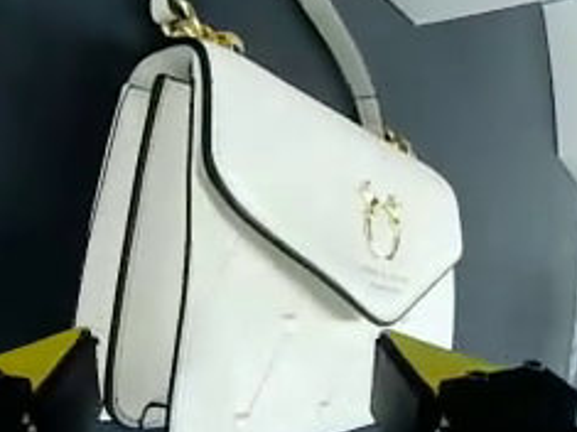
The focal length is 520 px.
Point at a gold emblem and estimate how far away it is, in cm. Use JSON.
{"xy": [384, 212], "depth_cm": 21.2}
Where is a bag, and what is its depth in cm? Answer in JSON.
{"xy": [268, 234], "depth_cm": 16.1}
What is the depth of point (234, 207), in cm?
15.4
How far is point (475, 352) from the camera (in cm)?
45.7
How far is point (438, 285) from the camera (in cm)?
25.4
